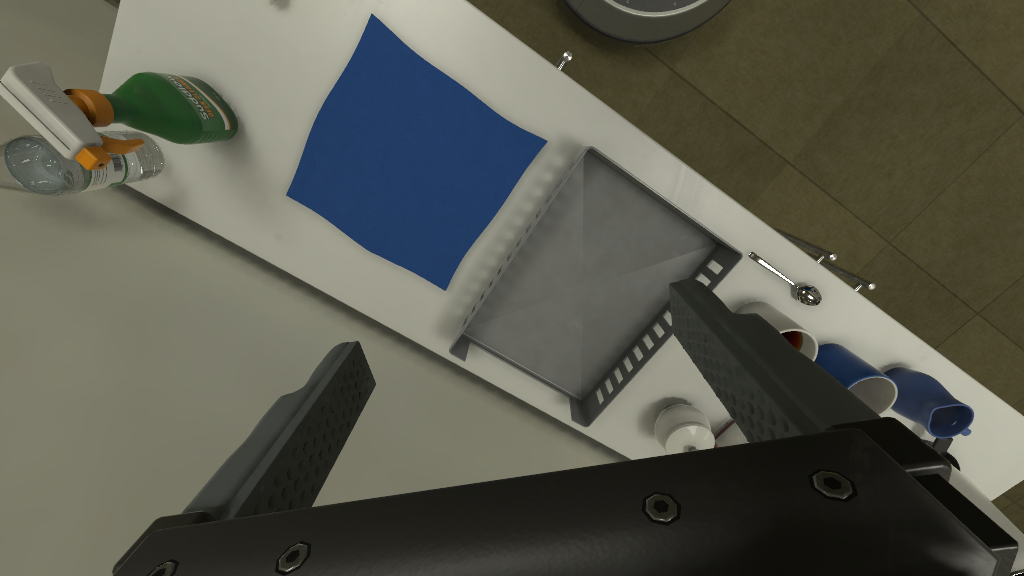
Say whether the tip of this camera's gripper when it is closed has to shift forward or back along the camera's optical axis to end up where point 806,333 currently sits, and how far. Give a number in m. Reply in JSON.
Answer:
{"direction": "forward", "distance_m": 0.406}

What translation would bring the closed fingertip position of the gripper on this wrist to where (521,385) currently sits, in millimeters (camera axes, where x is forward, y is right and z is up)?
(560, 15, -148)

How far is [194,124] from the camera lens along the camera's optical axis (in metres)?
0.48

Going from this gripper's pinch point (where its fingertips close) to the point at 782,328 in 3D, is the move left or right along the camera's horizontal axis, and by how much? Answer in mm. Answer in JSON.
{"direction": "right", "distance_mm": 361}

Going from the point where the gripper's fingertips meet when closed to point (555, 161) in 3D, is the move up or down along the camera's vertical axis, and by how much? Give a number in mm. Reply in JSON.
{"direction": "up", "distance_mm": 189}

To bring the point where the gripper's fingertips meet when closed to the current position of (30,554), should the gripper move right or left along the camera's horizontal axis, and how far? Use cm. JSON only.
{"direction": "left", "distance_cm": 31.3}

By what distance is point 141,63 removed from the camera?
532 millimetres

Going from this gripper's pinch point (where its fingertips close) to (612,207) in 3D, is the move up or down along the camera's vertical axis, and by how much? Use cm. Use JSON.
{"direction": "up", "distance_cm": 13.0}

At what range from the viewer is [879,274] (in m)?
1.52

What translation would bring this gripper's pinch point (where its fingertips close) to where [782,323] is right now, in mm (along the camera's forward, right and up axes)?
(420, 367, -31)

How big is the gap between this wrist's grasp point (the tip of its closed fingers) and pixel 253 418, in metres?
0.41

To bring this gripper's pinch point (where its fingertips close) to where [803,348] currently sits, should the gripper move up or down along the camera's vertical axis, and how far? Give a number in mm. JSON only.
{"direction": "down", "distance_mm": 68}

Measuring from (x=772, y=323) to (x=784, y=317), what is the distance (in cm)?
2.7

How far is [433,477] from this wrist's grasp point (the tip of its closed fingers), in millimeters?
421

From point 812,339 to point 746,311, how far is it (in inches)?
3.56

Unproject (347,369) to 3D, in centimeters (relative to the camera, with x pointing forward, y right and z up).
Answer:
(14.1, -5.5, -2.7)

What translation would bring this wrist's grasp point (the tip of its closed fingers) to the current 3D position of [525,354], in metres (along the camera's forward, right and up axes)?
(0.531, 0.021, -0.091)

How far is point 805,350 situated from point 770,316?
0.07 metres

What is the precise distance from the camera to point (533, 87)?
536mm

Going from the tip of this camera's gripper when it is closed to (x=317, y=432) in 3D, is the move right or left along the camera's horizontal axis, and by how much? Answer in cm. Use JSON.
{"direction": "left", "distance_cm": 5.6}
